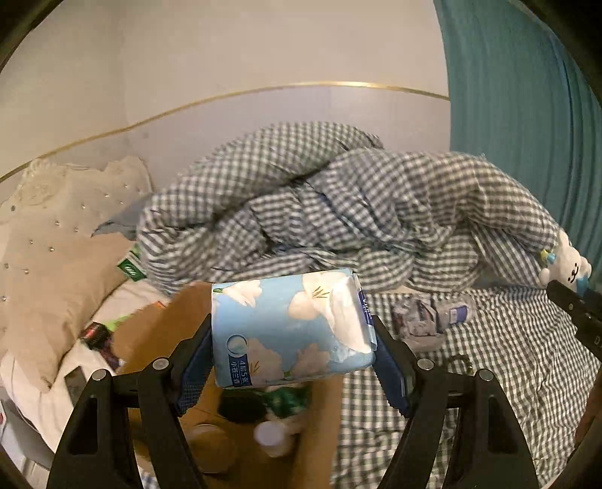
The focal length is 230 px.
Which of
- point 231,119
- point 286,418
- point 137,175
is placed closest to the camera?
point 286,418

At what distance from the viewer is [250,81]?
3.280ft

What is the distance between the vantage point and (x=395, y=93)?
0.948 metres

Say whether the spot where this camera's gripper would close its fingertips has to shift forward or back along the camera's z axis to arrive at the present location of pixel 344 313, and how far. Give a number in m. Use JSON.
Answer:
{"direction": "back", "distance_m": 0.031}

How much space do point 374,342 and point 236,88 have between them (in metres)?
1.409

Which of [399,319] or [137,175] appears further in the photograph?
[137,175]

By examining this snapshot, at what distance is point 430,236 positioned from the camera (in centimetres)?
43.5

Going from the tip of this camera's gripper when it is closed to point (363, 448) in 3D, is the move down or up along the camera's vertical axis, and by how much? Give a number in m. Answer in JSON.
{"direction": "down", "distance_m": 0.240}

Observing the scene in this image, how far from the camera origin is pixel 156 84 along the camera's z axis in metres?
0.992

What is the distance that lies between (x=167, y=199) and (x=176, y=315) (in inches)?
8.46

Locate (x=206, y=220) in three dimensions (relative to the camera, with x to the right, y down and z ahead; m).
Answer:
(-0.177, -0.075, 0.450)

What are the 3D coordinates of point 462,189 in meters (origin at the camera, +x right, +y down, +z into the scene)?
(0.332, -0.133, 0.349)

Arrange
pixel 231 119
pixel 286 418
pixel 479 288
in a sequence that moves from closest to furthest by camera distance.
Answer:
pixel 286 418 < pixel 479 288 < pixel 231 119

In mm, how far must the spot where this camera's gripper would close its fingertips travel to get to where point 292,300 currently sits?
30

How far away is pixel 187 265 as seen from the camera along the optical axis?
0.442 meters

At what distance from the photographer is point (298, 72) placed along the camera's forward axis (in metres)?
0.955

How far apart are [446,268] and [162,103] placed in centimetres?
168.8

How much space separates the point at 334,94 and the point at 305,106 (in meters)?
0.178

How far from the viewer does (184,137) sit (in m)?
1.200

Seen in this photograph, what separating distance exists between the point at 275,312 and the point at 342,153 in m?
0.512

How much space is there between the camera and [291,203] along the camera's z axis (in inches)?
20.76

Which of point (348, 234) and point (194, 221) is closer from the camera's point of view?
point (194, 221)

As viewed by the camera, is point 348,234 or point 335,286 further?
point 348,234

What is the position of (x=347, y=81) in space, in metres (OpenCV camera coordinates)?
(0.292, -0.944, 0.958)

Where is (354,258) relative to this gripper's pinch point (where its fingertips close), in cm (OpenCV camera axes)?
(14.8, -3.4, 41.0)

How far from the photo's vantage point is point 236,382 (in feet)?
0.281

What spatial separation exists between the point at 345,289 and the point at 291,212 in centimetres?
43.5
